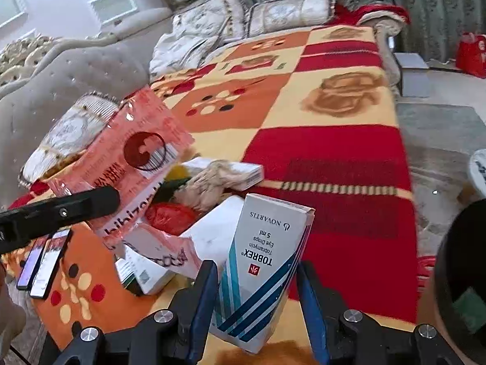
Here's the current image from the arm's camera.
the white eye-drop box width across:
3.0 cm
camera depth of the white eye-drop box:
10.3 cm
